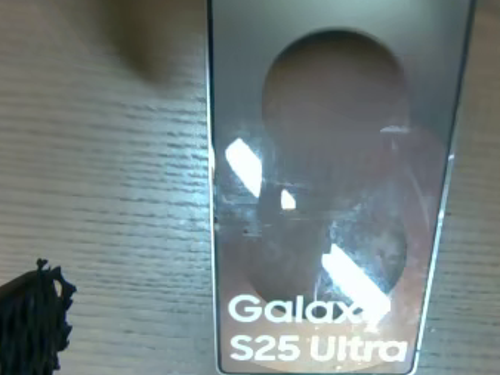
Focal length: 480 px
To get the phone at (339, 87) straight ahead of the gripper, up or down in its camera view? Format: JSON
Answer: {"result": "up"}
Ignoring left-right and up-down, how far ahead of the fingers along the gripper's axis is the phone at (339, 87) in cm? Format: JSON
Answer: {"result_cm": 6.6}
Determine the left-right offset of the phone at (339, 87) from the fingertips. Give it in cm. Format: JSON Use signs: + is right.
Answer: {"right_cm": 0.9}
